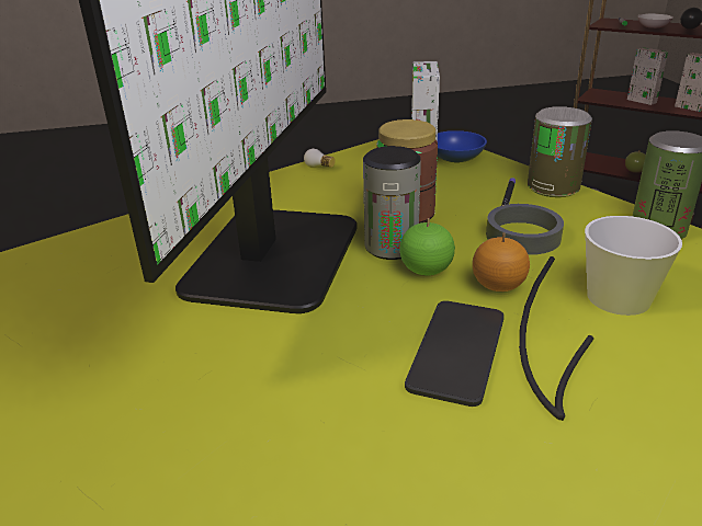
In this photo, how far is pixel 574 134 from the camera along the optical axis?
0.844m

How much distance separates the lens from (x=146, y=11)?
1.464 feet

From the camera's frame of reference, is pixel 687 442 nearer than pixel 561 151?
Yes

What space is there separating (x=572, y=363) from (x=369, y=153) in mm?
320

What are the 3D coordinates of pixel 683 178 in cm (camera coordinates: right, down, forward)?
(38.2, -9.8, 72.9)

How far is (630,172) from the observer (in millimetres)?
2365

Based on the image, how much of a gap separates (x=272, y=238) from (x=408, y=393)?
30.1cm

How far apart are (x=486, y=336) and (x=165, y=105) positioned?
0.359m

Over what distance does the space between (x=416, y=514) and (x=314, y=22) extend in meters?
0.633

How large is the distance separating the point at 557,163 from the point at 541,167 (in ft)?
0.077

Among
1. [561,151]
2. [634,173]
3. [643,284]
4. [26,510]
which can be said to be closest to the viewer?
[26,510]

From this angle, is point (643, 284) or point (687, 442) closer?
point (687, 442)

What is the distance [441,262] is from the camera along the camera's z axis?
701mm

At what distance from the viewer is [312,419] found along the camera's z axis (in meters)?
0.540

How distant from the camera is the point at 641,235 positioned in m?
0.676

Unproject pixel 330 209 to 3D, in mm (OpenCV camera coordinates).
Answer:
(-28, -74, 884)

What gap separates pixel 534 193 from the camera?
910 mm

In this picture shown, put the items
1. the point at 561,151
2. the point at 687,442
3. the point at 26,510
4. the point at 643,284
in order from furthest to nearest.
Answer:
the point at 561,151 → the point at 643,284 → the point at 687,442 → the point at 26,510

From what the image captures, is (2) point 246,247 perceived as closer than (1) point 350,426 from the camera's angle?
No

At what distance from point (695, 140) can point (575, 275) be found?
213mm

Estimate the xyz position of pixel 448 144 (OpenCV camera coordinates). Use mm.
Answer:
(162, -198, 1058)

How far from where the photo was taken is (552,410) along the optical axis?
0.532 meters

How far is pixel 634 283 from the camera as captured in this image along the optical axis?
62.3cm
